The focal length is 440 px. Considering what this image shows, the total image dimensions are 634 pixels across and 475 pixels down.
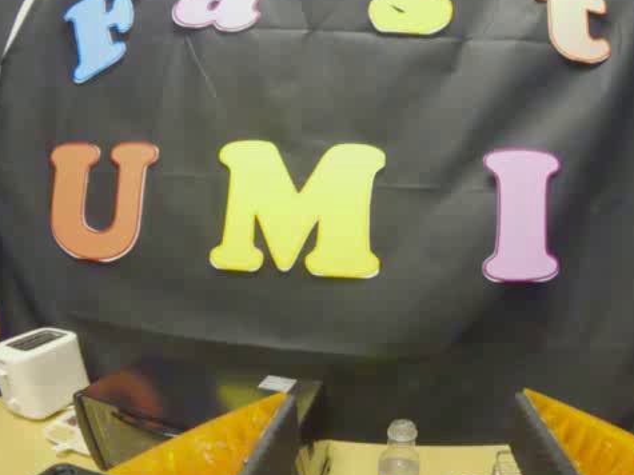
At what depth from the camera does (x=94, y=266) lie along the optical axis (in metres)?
0.96

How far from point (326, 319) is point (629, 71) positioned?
943 mm

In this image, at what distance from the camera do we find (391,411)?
2.816 feet

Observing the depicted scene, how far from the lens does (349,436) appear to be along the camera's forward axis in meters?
0.88

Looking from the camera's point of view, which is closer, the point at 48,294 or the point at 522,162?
the point at 522,162

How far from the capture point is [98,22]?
0.90m

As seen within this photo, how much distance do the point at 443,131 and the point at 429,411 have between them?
2.264ft

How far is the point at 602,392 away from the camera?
2.476 ft

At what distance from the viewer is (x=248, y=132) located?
911 mm

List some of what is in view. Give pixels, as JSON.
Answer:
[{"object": "small glass bottle", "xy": [398, 468]}]

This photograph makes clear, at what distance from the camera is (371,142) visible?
875 millimetres

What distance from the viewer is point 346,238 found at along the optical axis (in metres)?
0.88

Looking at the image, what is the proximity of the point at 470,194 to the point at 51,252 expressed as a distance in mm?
1046

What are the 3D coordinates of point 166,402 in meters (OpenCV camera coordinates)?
(-0.229, 0.266, 0.554)

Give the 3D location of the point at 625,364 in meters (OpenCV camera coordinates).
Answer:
(0.680, 0.337, 0.740)

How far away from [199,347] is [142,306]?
18.2 centimetres
